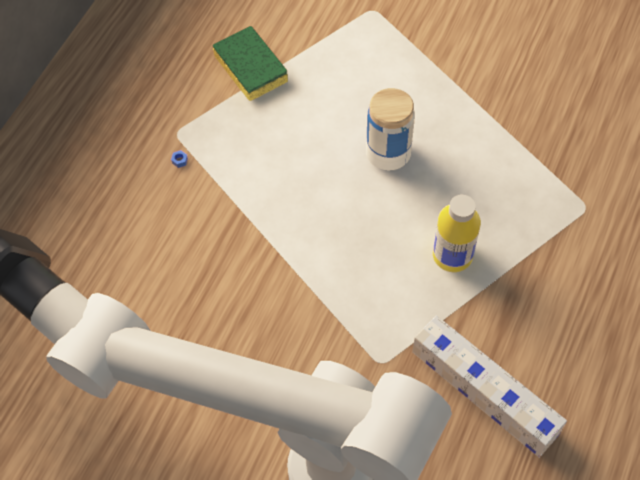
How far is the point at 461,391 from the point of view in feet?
4.090

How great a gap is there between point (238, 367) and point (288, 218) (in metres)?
0.387

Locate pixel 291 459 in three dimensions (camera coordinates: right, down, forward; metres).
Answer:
(-0.032, 0.245, 1.179)

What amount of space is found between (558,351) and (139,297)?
0.520 metres

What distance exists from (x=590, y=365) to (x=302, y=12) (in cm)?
65.9

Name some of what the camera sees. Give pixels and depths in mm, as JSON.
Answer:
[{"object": "sponge", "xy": [250, 63], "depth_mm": 1466}, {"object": "bottle", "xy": [456, 234], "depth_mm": 1253}]

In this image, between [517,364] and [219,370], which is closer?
[219,370]

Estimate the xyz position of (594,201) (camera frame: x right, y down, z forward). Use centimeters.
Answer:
(35.9, -5.0, 137.9)

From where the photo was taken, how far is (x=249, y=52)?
147.5cm

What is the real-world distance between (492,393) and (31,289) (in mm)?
523

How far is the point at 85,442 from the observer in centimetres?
122.8

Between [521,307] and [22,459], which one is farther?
[521,307]

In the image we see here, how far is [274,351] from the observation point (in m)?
1.281

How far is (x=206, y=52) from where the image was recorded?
151.0cm

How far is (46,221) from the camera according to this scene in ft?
4.514

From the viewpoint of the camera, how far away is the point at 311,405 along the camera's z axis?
0.980 meters

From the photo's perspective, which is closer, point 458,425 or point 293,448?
point 293,448

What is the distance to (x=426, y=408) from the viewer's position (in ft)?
3.133
